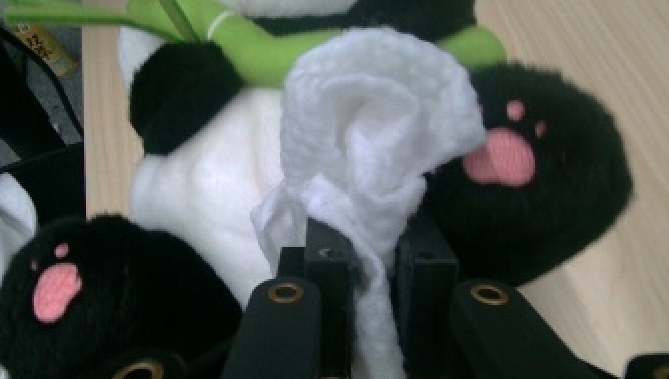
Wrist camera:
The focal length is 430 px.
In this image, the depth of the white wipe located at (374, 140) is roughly 8.5 cm.
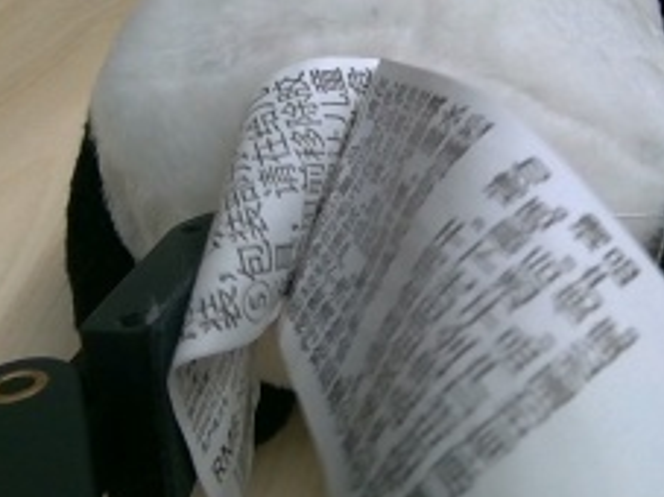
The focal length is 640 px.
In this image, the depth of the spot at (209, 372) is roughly 8.1 cm.
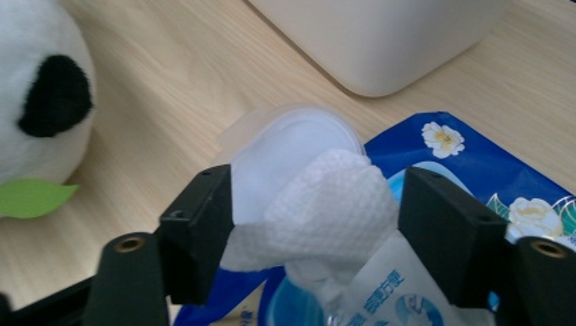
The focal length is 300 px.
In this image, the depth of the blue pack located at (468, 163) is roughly 13.9 cm.
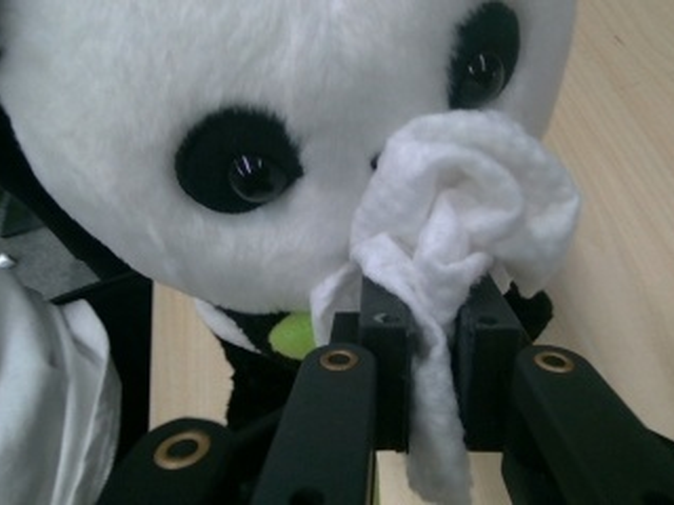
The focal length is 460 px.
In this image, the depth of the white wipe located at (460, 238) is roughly 8.4 cm.
